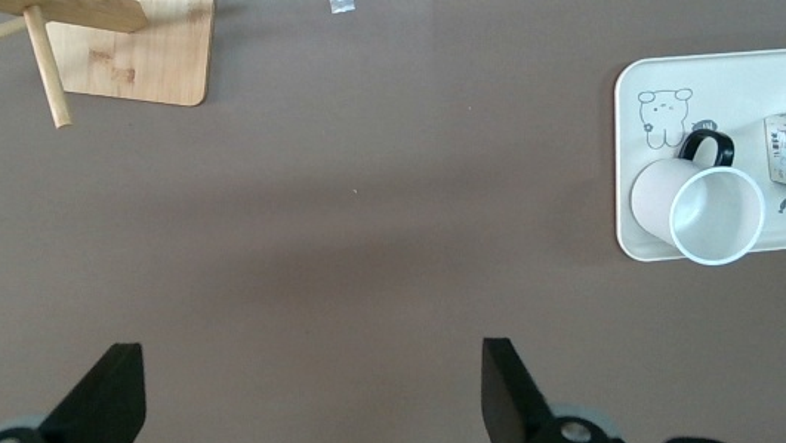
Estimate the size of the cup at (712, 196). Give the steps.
Physical size ~ 9.6 cm
Edge pixels: (660, 238), (743, 173)
Apparent size = sqrt((743 - 660)**2 + (238 - 173)**2) = 105 px
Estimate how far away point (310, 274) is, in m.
0.613
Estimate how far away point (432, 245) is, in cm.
61.5
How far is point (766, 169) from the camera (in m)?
0.624
